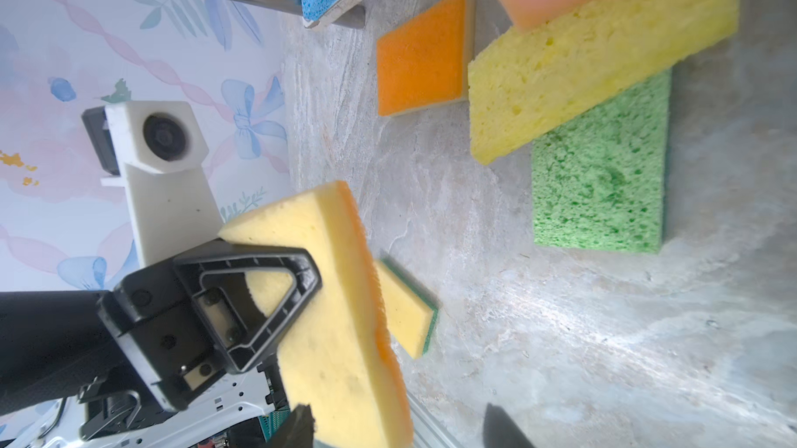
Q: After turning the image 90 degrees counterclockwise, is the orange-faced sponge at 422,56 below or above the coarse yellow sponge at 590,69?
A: below
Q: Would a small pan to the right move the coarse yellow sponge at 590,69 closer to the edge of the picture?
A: no
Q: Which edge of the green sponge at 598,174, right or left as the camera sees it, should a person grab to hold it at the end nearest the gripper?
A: left
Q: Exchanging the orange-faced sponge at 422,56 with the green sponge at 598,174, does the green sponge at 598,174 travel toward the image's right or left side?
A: left
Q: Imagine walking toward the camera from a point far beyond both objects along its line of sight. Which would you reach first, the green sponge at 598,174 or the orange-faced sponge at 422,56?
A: the orange-faced sponge
